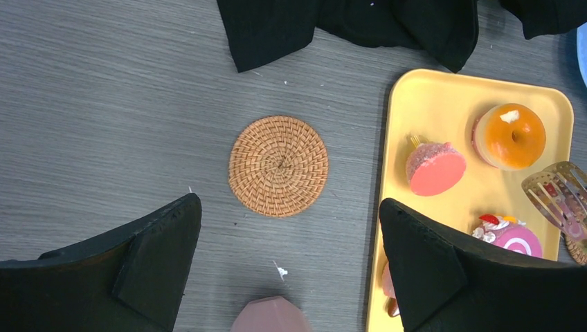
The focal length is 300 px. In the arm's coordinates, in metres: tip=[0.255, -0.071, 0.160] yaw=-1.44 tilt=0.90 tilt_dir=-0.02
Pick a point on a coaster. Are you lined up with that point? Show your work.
Coaster: at (277, 166)
Going straight down, the gripper lands at: (263, 188)
Gap right in the picture ≈ 0.014 m
Gap up in the picture ≈ 0.020 m
Picture right, in the arm's axes = (cos(yaw), sin(yaw)) = (cos(-1.44), sin(-1.44)) = (0.130, -0.991)
Picture up, in the arm's axes = (-sin(yaw), cos(yaw)) = (0.991, 0.130)
Move = gap right × picture right + gap up × picture up = 0.014 × (0.130, -0.991) + 0.020 × (0.991, 0.130) = (0.022, -0.011) m
Goal = tip + move = (0.255, -0.071) + (0.022, -0.011) = (0.277, -0.082) m
Distance to move = √(0.022² + (-0.011)²) = 0.025 m
Lined up (within 0.02 m)? 0.025 ≥ 0.02, so no
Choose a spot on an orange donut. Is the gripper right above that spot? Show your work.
Orange donut: at (508, 131)
Going straight down, the gripper lands at: (263, 188)
Gap right in the picture ≈ 0.241 m
Gap up in the picture ≈ 0.057 m
Picture right, in the arm's axes = (cos(yaw), sin(yaw)) = (cos(-1.44), sin(-1.44)) = (0.130, -0.991)
Picture up, in the arm's axes = (-sin(yaw), cos(yaw)) = (0.991, 0.130)
Move = gap right × picture right + gap up × picture up = 0.241 × (0.130, -0.991) + 0.057 × (0.991, 0.130) = (0.088, -0.231) m
Goal = tip + move = (0.255, -0.071) + (0.088, -0.231) = (0.343, -0.302) m
Distance to move = √(0.088² + (-0.231)²) = 0.247 m
Lined up (within 0.02 m)? 0.247 ≥ 0.02, so no
